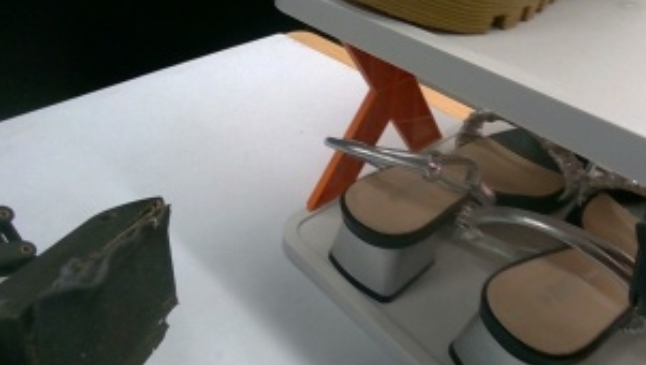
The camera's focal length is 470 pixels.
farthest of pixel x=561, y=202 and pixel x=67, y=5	pixel x=67, y=5
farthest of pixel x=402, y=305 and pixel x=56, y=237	pixel x=56, y=237
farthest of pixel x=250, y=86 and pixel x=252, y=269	pixel x=250, y=86
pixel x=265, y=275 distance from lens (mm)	293
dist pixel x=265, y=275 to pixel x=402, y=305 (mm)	87
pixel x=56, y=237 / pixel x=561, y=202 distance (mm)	348
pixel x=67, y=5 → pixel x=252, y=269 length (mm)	904
